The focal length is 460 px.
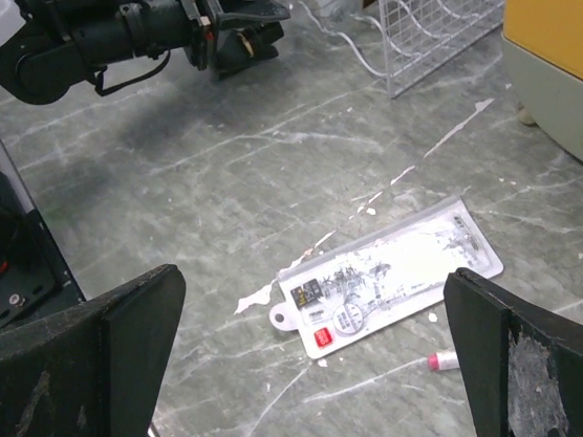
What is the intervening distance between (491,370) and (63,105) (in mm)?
627

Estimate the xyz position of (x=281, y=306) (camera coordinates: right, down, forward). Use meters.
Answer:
(-0.008, 0.074, 0.385)

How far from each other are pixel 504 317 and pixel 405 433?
10.37 inches

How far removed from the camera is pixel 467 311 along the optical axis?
0.401 ft

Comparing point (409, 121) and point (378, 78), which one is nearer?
point (409, 121)

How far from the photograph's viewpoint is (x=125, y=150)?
1.751ft

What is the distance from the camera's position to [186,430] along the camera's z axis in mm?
362

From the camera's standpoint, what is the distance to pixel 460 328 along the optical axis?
12.9cm

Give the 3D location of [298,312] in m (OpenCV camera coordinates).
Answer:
(0.006, 0.079, 0.381)

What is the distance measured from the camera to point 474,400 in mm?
116

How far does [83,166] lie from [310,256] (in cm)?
29.9

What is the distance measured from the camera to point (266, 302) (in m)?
0.398

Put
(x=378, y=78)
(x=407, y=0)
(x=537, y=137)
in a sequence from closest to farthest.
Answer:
(x=537, y=137) < (x=378, y=78) < (x=407, y=0)

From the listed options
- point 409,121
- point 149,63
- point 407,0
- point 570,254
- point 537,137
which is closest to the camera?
point 570,254

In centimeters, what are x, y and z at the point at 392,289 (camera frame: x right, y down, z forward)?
(8.4, 5.9, 37.1)

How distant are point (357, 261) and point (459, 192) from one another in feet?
0.377

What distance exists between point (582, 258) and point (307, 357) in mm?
236

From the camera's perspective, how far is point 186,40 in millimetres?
473

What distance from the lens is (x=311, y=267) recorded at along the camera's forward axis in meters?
0.399

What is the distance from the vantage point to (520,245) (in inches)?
14.37

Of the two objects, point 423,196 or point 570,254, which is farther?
point 423,196

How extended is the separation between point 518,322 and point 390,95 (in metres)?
0.419

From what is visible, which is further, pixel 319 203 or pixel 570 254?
pixel 319 203
